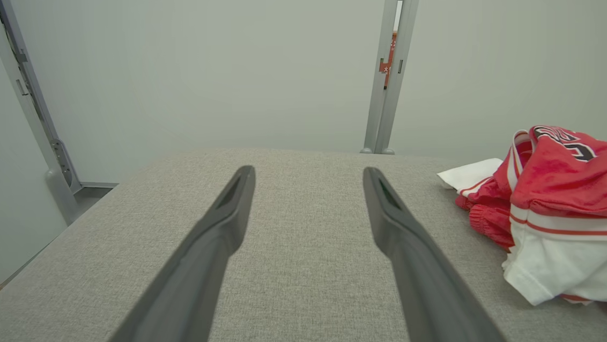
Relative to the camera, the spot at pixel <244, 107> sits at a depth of twenty-nine inches.
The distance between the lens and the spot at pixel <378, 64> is twenty-seven inches.
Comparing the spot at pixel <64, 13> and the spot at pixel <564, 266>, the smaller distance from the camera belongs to the spot at pixel <564, 266>.
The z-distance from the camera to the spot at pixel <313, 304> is nine inches.
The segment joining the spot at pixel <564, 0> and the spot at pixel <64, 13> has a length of fifty inches.
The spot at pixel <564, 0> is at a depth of twenty-four inches.
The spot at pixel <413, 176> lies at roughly sixteen inches from the camera.
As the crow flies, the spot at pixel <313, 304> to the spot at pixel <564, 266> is eight inches.
